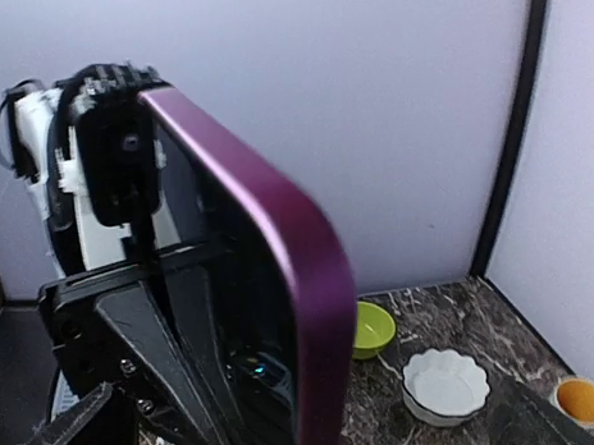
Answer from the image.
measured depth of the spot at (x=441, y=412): 58 cm.
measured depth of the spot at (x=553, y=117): 70 cm.
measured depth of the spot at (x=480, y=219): 90 cm.
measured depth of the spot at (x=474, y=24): 68 cm.
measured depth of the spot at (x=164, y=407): 16 cm.
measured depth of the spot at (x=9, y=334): 64 cm.
